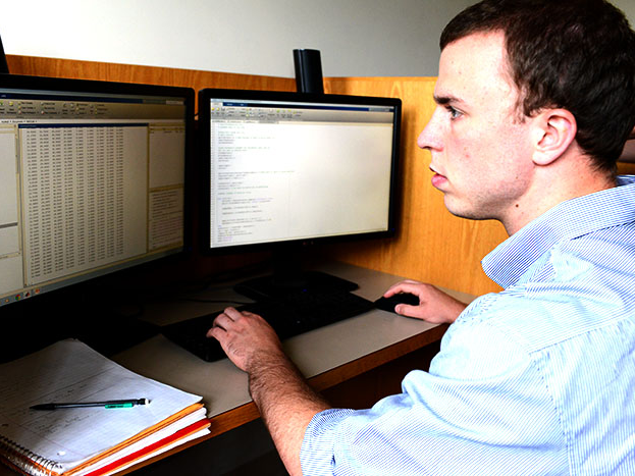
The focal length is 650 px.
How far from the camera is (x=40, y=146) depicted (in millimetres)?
1027

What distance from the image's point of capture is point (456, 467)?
0.70m

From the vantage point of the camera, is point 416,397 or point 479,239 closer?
point 416,397

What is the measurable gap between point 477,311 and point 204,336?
59 centimetres

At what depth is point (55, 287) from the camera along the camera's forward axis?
43.5 inches

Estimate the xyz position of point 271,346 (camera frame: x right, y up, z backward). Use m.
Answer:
(-0.08, -0.19, -1.13)

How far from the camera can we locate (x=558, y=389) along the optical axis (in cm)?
67

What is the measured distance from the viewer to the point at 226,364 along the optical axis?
1.13 m

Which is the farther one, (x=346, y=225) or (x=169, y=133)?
(x=346, y=225)

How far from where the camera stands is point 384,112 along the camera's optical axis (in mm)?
1652

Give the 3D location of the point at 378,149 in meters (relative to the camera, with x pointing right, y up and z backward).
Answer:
(0.16, 0.23, -1.67)

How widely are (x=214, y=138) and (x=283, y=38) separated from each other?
1.05m

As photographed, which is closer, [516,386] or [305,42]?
[516,386]

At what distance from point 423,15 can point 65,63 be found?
207 cm

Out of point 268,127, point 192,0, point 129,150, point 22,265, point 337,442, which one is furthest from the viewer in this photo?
point 192,0

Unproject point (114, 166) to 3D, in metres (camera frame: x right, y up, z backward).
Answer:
(-0.38, 0.13, -1.20)

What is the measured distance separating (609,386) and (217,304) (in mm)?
955

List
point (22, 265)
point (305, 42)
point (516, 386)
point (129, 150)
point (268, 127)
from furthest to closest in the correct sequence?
point (305, 42), point (268, 127), point (129, 150), point (22, 265), point (516, 386)

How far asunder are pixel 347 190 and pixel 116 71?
2.02 ft

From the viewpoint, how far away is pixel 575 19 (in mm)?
870

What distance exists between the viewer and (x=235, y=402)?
99 centimetres

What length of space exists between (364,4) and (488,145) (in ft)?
6.29

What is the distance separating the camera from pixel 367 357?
1.21 meters
